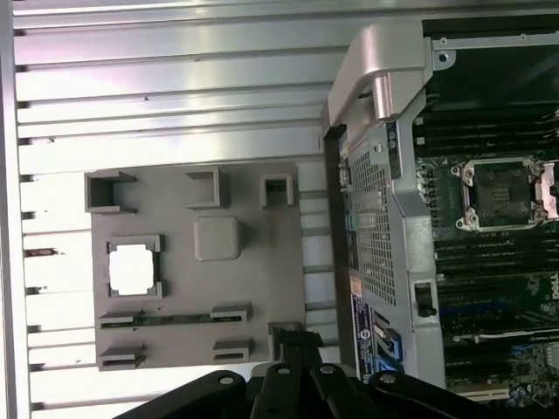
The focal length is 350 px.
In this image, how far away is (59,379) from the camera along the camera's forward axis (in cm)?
35.9

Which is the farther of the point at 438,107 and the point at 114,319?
the point at 438,107

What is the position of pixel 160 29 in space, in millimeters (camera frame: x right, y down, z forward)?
(-129, -203, 376)

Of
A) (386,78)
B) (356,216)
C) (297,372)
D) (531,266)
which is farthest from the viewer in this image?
(531,266)

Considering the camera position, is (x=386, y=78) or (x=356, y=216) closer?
(x=386, y=78)

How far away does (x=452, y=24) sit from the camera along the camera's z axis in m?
0.208

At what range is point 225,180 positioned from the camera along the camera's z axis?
351 millimetres

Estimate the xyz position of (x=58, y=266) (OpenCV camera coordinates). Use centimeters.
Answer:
(-23.2, 5.5, 36.2)

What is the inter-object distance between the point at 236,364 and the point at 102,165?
0.253 meters

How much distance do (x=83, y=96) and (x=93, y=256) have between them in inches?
6.79

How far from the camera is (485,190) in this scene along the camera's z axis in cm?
35.7

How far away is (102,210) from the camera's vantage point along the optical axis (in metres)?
0.322

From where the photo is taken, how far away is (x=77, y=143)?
36.7 cm

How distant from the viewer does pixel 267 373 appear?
0.378ft

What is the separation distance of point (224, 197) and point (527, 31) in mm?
263

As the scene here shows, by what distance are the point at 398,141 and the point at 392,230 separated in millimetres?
57

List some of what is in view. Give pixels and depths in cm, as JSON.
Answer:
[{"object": "socket", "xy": [502, 193], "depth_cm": 35.8}, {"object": "cpu", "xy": [134, 268], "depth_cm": 34.3}, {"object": "tray", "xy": [263, 263], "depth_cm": 36.3}]

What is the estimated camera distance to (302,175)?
37.4 cm
